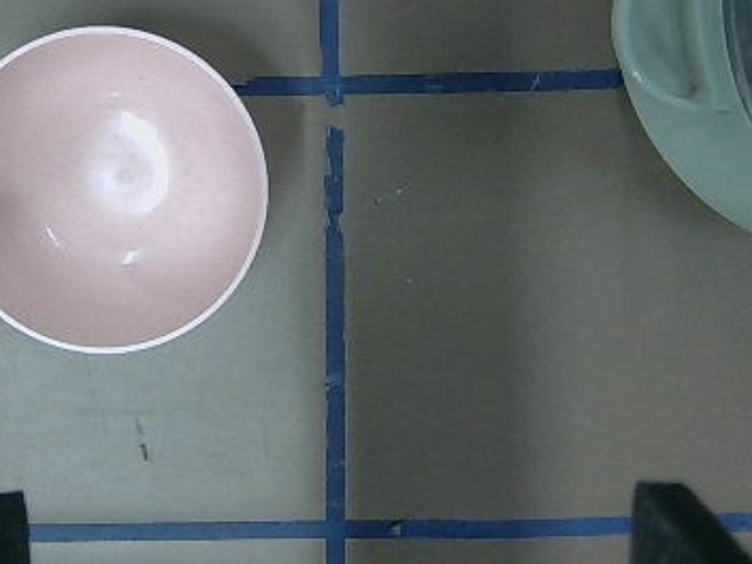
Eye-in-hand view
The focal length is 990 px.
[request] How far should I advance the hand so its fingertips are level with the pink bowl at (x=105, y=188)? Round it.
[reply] Around 35 cm forward.
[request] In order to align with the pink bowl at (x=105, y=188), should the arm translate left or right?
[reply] It's left for the pink bowl at (x=105, y=188).
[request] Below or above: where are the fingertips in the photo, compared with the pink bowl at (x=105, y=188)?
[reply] The fingertips appear below the pink bowl at (x=105, y=188) in the photo.
